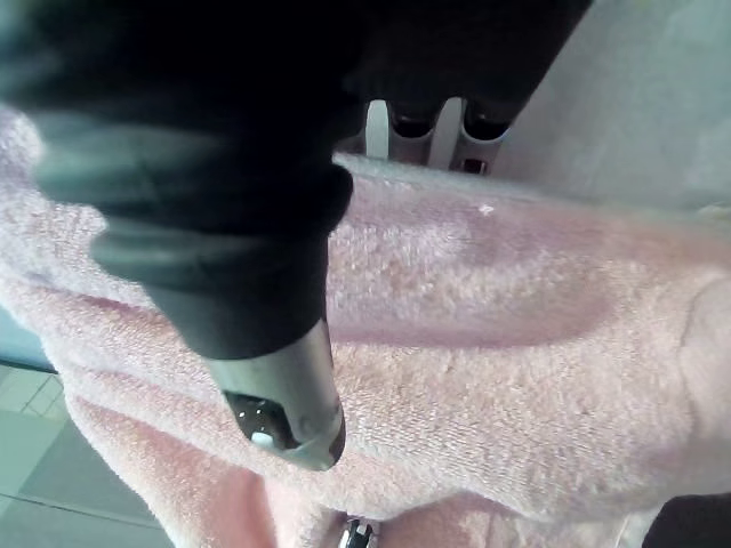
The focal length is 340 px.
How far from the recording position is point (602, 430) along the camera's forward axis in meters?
0.110

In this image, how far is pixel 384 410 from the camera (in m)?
0.116

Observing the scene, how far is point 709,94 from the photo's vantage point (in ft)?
0.391

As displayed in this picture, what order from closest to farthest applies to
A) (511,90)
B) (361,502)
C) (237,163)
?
(237,163) → (511,90) → (361,502)

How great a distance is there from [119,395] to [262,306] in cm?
13.5

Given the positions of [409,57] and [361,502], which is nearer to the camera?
[409,57]

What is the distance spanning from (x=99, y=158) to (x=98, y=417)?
17.1 cm

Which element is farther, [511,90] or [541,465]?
[541,465]

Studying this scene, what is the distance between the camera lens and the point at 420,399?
0.115 meters

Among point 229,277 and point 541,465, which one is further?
point 541,465

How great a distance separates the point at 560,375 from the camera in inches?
4.52

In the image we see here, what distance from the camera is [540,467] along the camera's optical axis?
111 millimetres

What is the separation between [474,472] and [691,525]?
10.3 cm

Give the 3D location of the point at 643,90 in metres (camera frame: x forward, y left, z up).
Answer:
(0.123, -0.104, 0.071)

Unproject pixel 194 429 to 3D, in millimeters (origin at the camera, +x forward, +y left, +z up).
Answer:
(149, 69, -62)

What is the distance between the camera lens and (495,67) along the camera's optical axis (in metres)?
0.061

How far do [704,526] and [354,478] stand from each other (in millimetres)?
141

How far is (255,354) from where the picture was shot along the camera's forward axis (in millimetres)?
63

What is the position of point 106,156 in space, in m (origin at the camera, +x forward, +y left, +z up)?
(0.045, 0.033, 0.017)

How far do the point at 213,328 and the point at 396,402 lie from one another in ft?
0.242

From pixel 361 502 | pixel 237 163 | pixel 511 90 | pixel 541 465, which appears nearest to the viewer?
pixel 237 163

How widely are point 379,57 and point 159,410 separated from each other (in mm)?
160

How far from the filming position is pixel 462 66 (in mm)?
60
